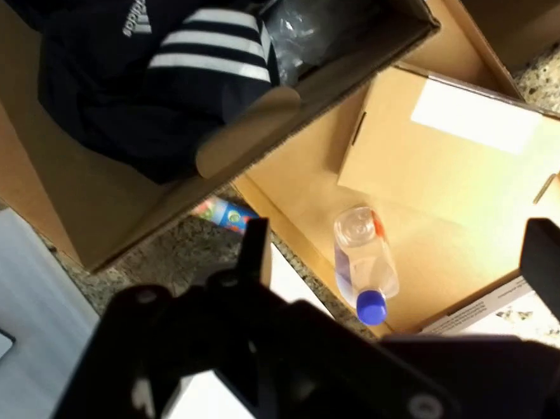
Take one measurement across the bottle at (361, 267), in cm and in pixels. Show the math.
Physical size ≈ 6.5 cm
Opposite edges: (335, 275), (391, 258)
Size in pixels = sqrt((391 - 335)^2 + (275 - 258)^2) = 59 px
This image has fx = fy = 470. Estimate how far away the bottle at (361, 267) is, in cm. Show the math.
Depth = focal length * physical size / size in pixels = 470 * 6.5 / 59 = 51.8 cm
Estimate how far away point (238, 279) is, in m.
0.116
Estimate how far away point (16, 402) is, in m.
0.604
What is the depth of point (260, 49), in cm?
38.8
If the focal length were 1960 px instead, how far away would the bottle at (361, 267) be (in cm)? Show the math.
Depth = focal length * physical size / size in pixels = 1960 * 6.5 / 59 = 215.9 cm
